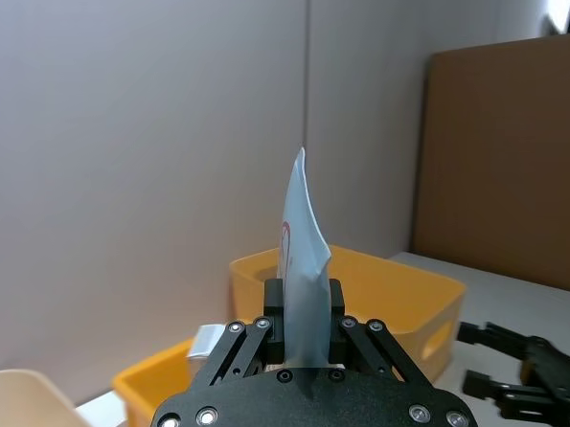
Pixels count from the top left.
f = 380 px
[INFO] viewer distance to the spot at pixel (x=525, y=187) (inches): 32
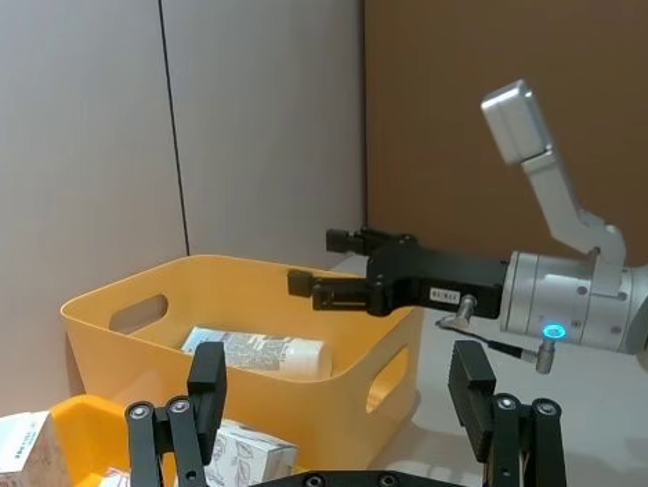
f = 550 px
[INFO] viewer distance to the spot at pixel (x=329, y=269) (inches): 37
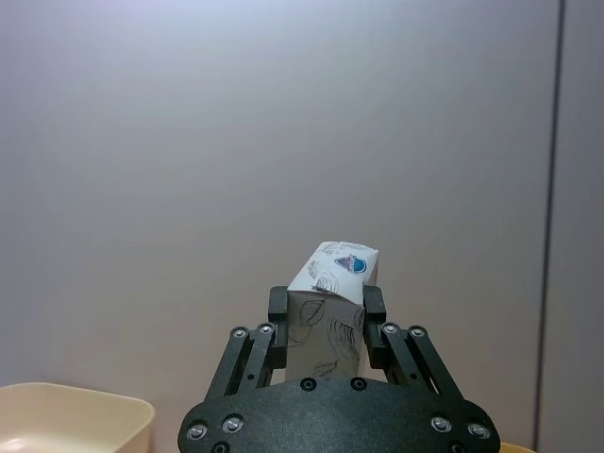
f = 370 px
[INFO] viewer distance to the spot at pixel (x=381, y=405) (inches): 4
